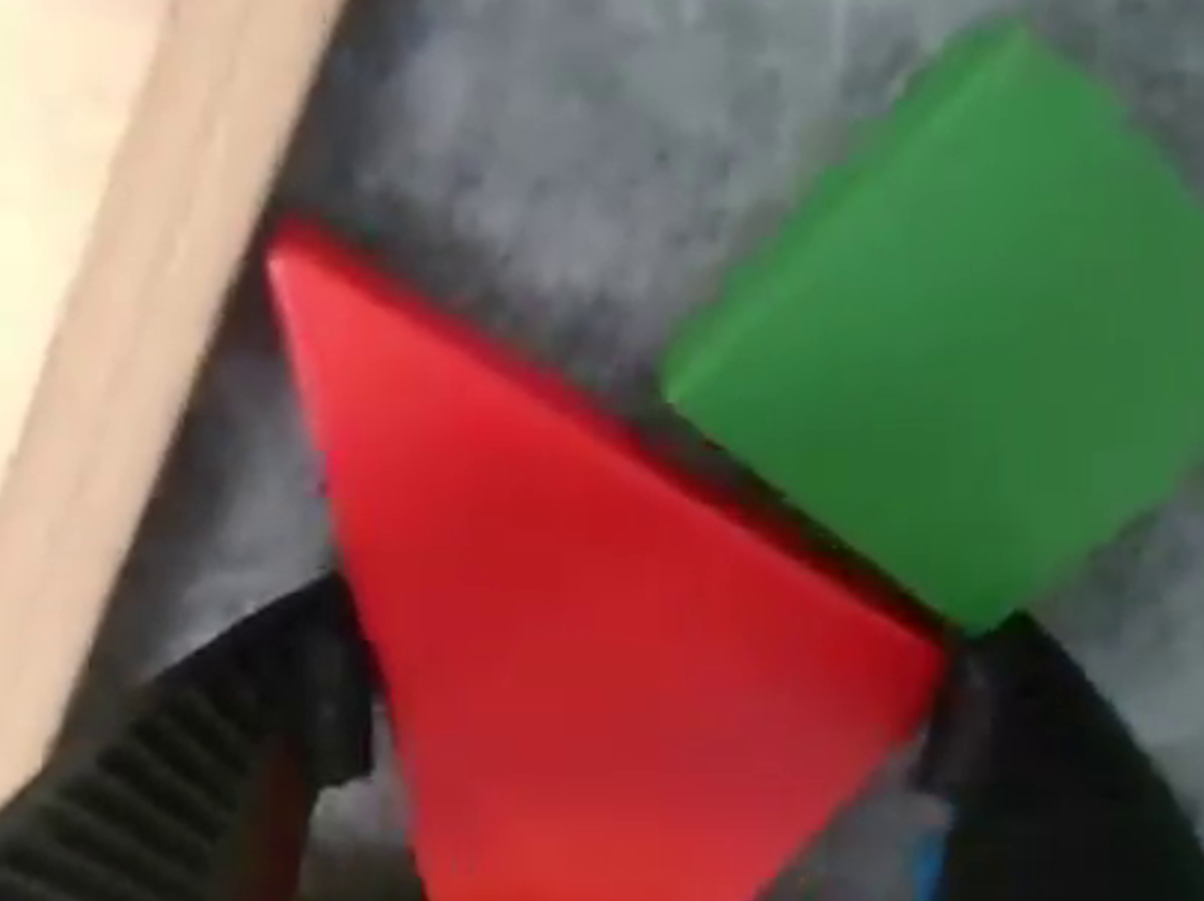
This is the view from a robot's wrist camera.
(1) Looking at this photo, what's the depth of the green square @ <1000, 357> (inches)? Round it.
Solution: 4
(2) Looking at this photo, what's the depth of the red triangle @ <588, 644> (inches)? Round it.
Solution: 4
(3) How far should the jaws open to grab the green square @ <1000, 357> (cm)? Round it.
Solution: 4
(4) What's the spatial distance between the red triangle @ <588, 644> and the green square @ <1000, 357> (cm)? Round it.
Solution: 4
